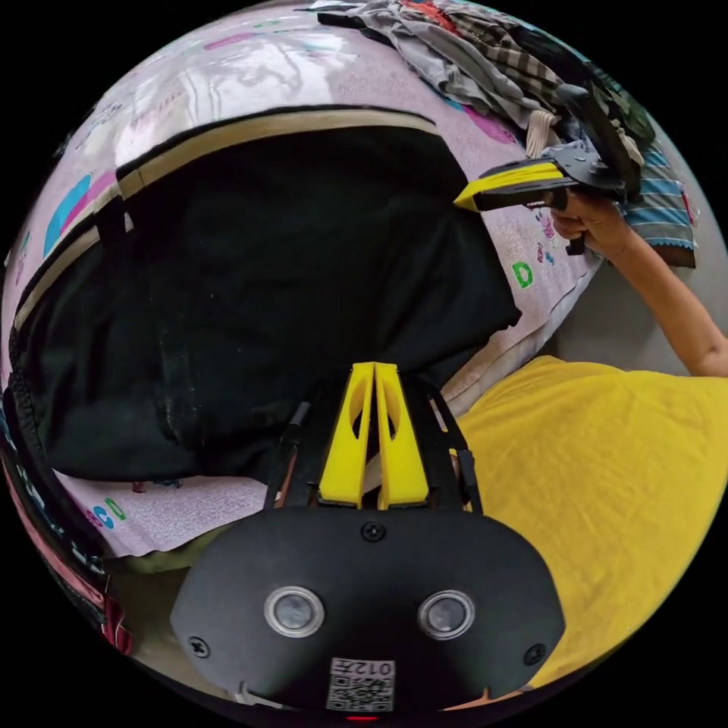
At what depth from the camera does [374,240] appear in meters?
0.17

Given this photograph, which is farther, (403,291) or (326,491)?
(403,291)

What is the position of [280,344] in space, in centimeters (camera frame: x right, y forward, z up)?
(-7.0, 16.5, 2.1)

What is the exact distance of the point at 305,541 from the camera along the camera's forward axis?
4.3cm

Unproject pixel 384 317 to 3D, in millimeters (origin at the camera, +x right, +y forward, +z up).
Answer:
(16, 185, 47)

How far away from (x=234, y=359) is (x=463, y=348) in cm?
21.3

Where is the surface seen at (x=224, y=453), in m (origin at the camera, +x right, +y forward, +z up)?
(-0.129, 0.161, -0.076)

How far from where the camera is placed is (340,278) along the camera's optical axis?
0.17 metres

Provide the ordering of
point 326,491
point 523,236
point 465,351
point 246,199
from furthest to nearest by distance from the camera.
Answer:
point 523,236, point 465,351, point 246,199, point 326,491

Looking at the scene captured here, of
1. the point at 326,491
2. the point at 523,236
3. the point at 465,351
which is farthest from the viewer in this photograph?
the point at 523,236

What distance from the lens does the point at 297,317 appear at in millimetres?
165

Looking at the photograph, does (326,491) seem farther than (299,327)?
No

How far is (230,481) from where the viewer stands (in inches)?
7.48

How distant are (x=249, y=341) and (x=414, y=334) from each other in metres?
0.14

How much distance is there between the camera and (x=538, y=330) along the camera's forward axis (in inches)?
12.43

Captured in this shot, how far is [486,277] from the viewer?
0.21m

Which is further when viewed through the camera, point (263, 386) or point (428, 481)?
point (263, 386)

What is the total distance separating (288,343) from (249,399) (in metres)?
0.06

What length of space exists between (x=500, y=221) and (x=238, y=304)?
1.250ft

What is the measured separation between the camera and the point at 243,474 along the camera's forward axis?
0.17 m

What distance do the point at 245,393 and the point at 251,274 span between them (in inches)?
3.80

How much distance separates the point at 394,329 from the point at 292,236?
11.9 centimetres

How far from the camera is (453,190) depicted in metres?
0.18
